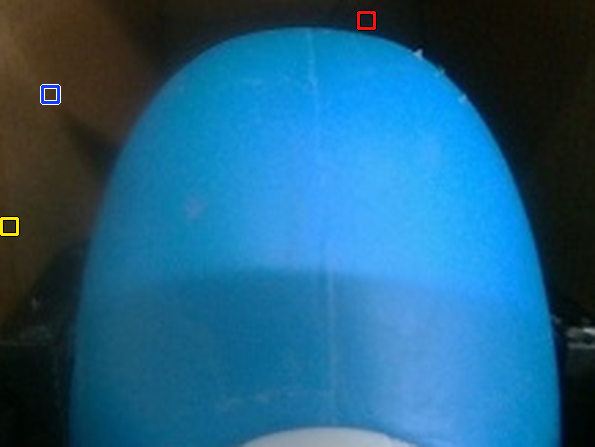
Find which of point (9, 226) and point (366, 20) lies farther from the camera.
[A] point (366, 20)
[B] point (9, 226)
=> [A] point (366, 20)
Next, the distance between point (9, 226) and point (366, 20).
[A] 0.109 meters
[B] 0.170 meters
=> [B] 0.170 meters
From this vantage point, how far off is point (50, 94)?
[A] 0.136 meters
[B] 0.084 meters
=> [B] 0.084 meters
